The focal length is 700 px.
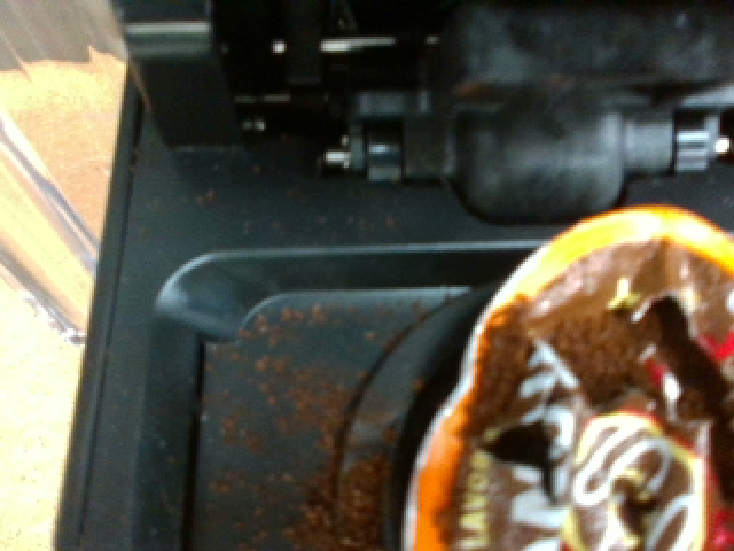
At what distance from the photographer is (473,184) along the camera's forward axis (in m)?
0.095

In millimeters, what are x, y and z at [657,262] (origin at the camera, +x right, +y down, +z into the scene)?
(30, -1, 76)

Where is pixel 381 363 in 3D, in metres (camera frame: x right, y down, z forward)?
(0.000, 0.011, 0.086)

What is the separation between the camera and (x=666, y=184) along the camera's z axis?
98mm

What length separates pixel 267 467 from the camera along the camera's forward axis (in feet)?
0.285

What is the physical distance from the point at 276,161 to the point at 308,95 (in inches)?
0.61

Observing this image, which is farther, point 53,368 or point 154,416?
point 53,368

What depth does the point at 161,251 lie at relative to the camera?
3.62 inches

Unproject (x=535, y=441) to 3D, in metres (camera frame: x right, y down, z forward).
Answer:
(0.014, 0.015, 0.065)

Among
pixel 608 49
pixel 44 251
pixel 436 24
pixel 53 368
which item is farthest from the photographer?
pixel 53 368

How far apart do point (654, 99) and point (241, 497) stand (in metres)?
0.071

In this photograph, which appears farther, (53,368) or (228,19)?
(53,368)

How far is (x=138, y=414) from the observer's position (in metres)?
0.082

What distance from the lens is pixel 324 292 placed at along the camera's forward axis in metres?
0.099

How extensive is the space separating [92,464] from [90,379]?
1.0 cm

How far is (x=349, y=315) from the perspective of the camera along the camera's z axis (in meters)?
0.097

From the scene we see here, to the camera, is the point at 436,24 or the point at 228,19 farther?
the point at 436,24

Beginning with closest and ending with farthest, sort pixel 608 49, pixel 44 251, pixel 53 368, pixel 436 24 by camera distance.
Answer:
1. pixel 608 49
2. pixel 436 24
3. pixel 44 251
4. pixel 53 368

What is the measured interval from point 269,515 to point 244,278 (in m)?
0.030

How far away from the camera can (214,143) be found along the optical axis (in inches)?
3.92

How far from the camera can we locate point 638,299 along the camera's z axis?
7.5cm

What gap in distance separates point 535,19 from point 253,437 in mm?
59

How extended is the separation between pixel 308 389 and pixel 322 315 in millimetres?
11
